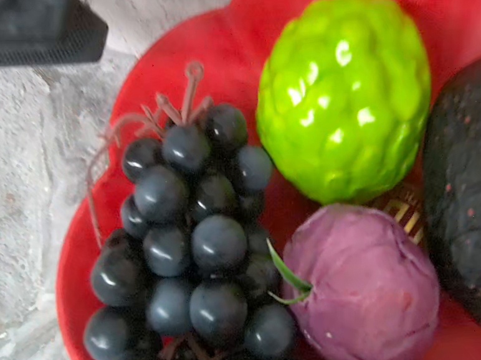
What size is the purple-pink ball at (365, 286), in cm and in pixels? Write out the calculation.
Physical span: about 4.6 cm
Edge pixels: (307, 341), (414, 242)
Span in the image = sqrt((414 - 307)^2 + (341 - 242)^2) = 146 px
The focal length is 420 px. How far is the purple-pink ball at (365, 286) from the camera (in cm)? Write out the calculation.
Depth = focal length * physical span / span in the image = 420 * 4.6 / 146 = 13.2 cm
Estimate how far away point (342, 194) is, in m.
0.16
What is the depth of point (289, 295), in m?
0.14
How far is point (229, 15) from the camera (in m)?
0.19
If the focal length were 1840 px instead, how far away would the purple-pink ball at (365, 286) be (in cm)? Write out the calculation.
Depth = focal length * physical span / span in the image = 1840 * 4.6 / 146 = 58.0 cm
